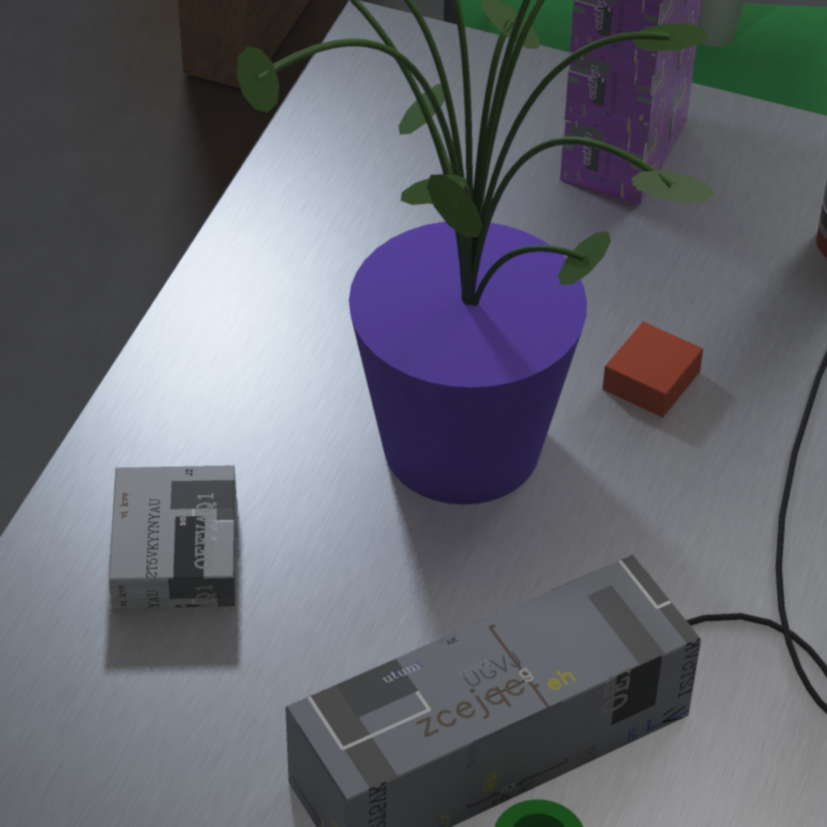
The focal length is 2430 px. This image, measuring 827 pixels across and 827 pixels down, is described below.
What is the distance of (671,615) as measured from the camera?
133.0cm

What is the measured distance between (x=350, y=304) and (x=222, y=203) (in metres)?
0.28

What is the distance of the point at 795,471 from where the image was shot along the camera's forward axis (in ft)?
4.92

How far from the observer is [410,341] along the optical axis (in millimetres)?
1396

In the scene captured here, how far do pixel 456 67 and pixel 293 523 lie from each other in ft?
1.47

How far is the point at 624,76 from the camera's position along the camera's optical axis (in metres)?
1.59

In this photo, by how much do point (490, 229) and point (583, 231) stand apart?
198 millimetres

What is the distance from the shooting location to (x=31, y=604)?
142.1cm

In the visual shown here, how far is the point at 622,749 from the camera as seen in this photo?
4.450ft

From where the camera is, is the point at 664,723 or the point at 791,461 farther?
the point at 791,461

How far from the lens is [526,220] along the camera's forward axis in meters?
1.65

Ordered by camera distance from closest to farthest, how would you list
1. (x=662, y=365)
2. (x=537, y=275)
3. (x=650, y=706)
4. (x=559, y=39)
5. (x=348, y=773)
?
(x=348, y=773) < (x=650, y=706) < (x=537, y=275) < (x=662, y=365) < (x=559, y=39)

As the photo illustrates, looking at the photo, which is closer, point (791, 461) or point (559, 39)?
point (791, 461)

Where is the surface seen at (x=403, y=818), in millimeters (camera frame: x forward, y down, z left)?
(1287, 215, 5)

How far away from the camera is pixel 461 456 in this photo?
1.43m

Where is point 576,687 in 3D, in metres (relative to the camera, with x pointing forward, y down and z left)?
(1.296, 0.146, -0.087)

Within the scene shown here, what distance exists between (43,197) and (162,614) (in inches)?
52.35
